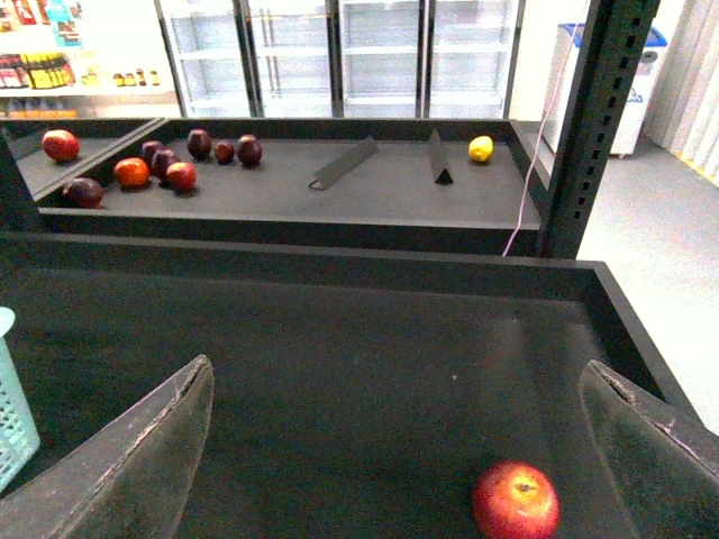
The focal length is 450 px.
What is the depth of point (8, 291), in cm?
82.9
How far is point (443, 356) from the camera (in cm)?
67.1
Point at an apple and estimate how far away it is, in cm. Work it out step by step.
Position in the image: (516, 501)
Opposite edges: (472, 499), (557, 499)
Apparent size = 557 - 472 = 85 px
Real size: about 8.0 cm
Depth = focal length * real size / apparent size = 450 * 8.0 / 85 = 42.4 cm
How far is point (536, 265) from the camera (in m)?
0.75
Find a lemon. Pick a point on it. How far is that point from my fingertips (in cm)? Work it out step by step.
Where the fingertips would meet: at (394, 375), depth: about 10.0 cm
Lemon: at (482, 147), depth: about 130.6 cm
Forward = object depth - fingertip depth = 130.6 - 10.0 = 120.6 cm
Right of the fingertips: about 35.1 cm
Down from the fingertips: about -39.5 cm
Straight-line distance = sqrt(forward^2 + right^2 + down^2) = sqrt(120.6^2 + 35.1^2 + (-39.5)^2) = 131.7 cm
